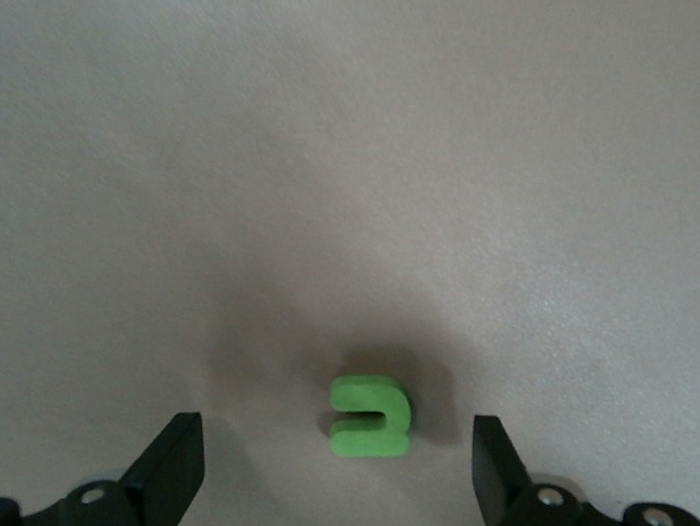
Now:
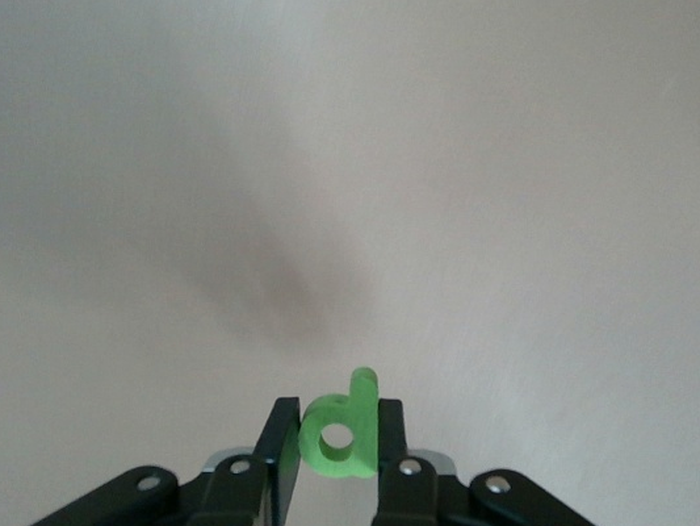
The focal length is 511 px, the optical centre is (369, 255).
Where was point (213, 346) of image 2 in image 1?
[140, 243]
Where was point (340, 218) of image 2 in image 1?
[276, 7]
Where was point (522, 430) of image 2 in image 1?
[618, 270]
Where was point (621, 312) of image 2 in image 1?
out of view
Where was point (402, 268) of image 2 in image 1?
[387, 63]
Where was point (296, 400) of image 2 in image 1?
on the gripper
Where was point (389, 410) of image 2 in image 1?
on the gripper
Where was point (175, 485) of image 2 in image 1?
on the gripper
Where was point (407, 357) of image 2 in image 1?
[425, 196]
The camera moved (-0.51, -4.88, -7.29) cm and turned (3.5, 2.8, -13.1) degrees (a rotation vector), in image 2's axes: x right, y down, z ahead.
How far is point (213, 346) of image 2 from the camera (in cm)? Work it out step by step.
Match in image 1: (140, 243)
Lens distortion: small
Corrected for the turn = (140, 243) rotated by (-3.5, -2.8, 13.1) degrees = (116, 218)
Parallax in y = 218 - 346 = -128 px
Pixels from centre = 218 - 255 = -37 px
Depth = (focal length * move down - pixels from centre * move ahead) / parallax = (511 * (-4.88) - (-37) * (-7.29)) / (-128) = (-2493.68 - 269.73) / (-128) = -2763.41 / (-128) = 21.6 cm
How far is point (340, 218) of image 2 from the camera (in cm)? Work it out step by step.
Match in image 1: (276, 7)
Lens distortion: small
Corrected for the turn = (276, 7) rotated by (-3.5, -2.8, 13.1) degrees = (307, 26)
Parallax in y = 26 - 218 = -192 px
Pixels from centre = 26 - 255 = -229 px
Depth = (focal length * move down - pixels from centre * move ahead) / parallax = (511 * (-4.88) - (-229) * (-7.29)) / (-192) = (-2493.68 - 1669.41) / (-192) = -4163.09 / (-192) = 21.7 cm
